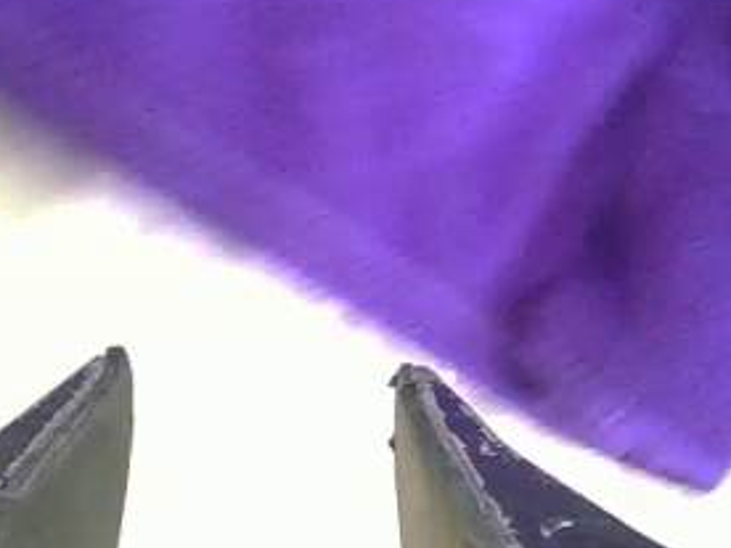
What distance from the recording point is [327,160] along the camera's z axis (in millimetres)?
227

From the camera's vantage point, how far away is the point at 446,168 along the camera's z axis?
0.804ft

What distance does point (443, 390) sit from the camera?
13.2 cm

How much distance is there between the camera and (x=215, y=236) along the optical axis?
0.718ft

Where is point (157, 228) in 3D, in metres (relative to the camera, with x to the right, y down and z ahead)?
(-0.043, -0.009, 0.211)

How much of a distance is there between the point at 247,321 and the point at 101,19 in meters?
0.073

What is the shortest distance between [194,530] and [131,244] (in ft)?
0.236

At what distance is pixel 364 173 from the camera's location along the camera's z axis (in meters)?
0.233

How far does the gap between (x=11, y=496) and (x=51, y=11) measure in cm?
11.8

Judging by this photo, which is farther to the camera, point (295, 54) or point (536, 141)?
point (536, 141)

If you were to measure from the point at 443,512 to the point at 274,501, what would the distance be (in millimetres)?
152

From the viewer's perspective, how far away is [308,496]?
255 millimetres

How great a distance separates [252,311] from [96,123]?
0.057m

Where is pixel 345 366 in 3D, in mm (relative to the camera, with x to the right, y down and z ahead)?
(-5, 22, 250)

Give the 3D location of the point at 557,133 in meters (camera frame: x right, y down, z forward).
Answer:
(0.047, -0.035, 0.258)

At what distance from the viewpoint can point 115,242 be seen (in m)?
0.206

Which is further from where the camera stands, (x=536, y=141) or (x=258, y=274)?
(x=536, y=141)

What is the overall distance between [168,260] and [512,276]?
0.297ft

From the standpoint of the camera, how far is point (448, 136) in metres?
0.244

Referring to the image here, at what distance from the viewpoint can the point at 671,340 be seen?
0.806 ft
